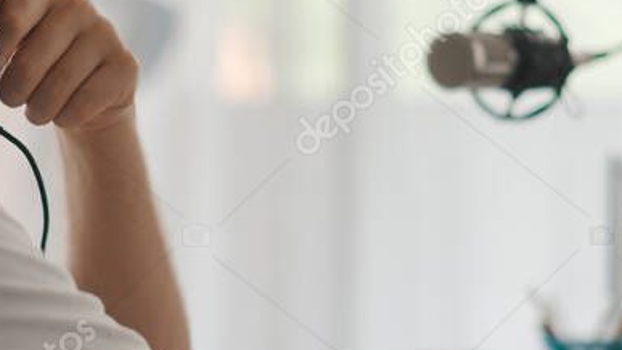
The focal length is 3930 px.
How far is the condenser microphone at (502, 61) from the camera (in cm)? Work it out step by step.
Edges: (425, 62), (579, 62)
True size across the line of sight: about 10.4 cm
Size in the image = 579 - 425 = 154 px
Distance from the camera = focal length * true size / size in the image = 3930 * 10.4 / 154 = 265.4 cm
